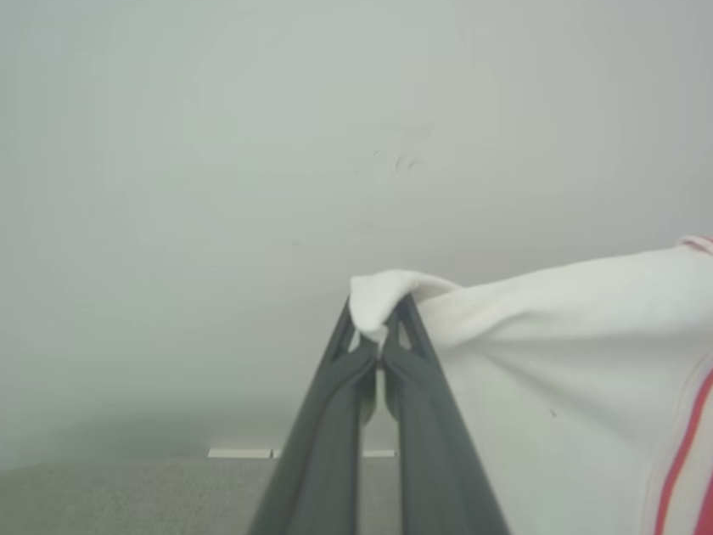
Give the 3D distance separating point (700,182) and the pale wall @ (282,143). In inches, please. 15.6 in.
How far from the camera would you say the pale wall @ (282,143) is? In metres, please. 0.381 m.
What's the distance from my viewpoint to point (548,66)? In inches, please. 12.9 in.
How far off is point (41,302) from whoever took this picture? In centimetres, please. 49.5 cm.
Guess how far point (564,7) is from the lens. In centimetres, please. 30.6 cm.
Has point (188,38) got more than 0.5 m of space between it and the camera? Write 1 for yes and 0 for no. 0
